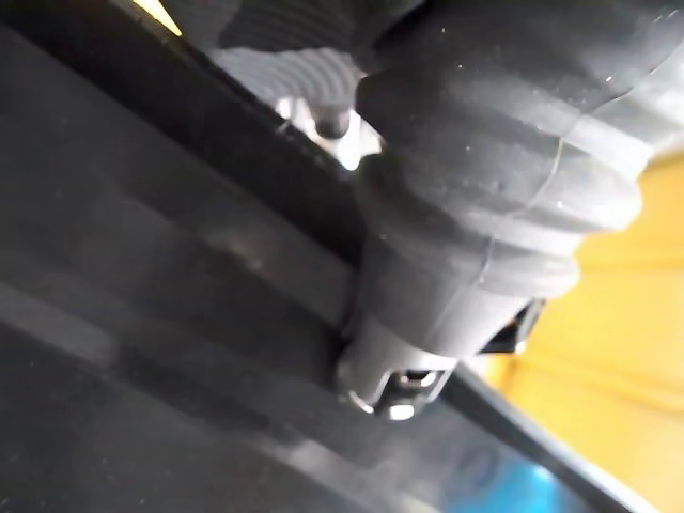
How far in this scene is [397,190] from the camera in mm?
63

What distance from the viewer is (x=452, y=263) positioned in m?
0.063

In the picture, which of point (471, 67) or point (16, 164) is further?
point (16, 164)

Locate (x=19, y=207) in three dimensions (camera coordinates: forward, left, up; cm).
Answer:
(8.8, 9.1, 1.7)

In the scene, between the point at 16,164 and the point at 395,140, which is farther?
the point at 16,164

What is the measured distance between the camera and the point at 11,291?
9.2 centimetres

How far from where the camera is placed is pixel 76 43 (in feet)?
0.269

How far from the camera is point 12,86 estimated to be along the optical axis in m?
0.084

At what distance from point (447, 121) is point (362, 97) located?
0.018 meters

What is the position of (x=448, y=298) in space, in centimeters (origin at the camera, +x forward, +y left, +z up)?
(6.7, -2.0, -0.6)

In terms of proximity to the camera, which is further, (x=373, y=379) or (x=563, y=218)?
(x=373, y=379)

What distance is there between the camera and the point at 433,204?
6.1 centimetres

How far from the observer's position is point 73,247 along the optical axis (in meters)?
0.093

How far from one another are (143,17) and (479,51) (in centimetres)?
8.0

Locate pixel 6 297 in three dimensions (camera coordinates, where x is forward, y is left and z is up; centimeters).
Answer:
(9.2, 9.9, -0.8)

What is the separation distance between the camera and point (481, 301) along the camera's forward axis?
0.216 feet

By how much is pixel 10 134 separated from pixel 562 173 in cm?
13.4

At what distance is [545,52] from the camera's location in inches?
2.28

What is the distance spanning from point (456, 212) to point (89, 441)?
124mm

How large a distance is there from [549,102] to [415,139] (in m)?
0.023
